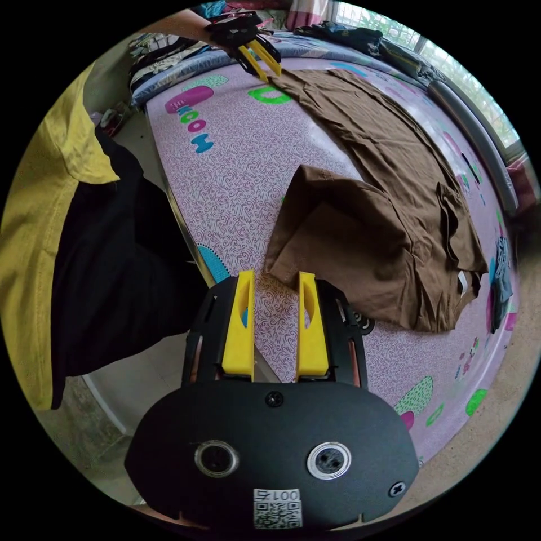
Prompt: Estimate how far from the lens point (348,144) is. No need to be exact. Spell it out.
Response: twenty-three centimetres

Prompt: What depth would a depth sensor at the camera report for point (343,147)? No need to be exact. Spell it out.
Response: twenty-four centimetres

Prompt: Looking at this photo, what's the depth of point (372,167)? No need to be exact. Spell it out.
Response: twenty-three centimetres

